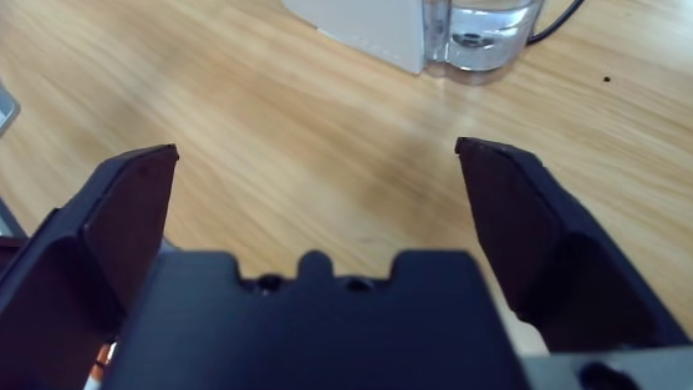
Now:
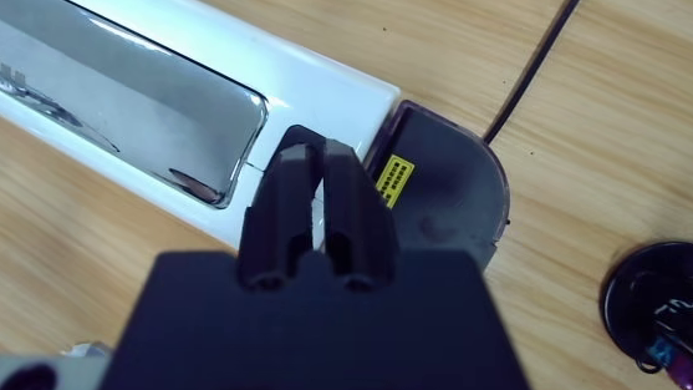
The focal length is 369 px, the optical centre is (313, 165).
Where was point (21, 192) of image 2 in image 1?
[113, 66]
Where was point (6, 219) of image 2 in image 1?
[90, 89]
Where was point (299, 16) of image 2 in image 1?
out of view
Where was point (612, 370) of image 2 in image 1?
out of view
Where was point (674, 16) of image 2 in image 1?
out of view
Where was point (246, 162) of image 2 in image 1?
out of view
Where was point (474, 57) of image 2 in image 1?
out of view
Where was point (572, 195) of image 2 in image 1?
[680, 52]
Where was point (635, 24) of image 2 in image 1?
out of view
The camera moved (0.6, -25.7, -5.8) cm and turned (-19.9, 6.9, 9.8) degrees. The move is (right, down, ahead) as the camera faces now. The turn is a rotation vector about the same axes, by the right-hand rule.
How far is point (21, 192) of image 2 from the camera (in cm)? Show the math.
Same point in image 1: (113, 66)
Lens distortion: small
With the camera's turn undone = (113, 66) rotated by (19.9, -6.9, -9.8) degrees = (-20, -56)
Parallax in y = -56 - 192 = -248 px
Pixels from centre = -56 - 165 = -221 px
Depth = (focal length · move down - pixels from centre · move ahead) / parallax = (369 · (-25.7) - (-221) · (-5.8)) / (-248) = (-9483.3 - 1281.8) / (-248) = -10765.1 / (-248) = 43.4 cm
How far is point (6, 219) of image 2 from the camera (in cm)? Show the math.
Same point in image 1: (90, 89)
Lens distortion: small
With the camera's turn undone = (90, 89) rotated by (19.9, -6.9, -9.8) degrees = (-37, -20)
Parallax in y = -20 - 219 = -239 px
Pixels from centre = -20 - 165 = -185 px
Depth = (focal length · move down - pixels from centre · move ahead) / parallax = (369 · (-25.7) - (-185) · (-5.8)) / (-239) = (-9483.3 - 1073) / (-239) = -10556.3 / (-239) = 44.2 cm
